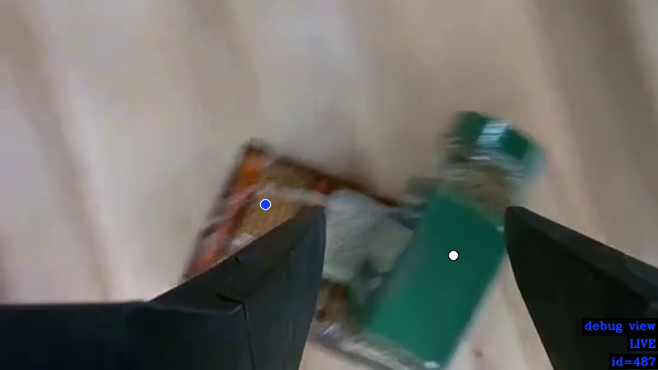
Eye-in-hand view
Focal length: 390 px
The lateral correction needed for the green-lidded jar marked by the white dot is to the right.
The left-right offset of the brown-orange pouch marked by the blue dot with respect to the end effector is 0.064 metres left.
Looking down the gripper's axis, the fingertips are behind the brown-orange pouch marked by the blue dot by 0.066 metres.
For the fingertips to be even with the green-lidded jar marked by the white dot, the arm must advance 0.031 metres.
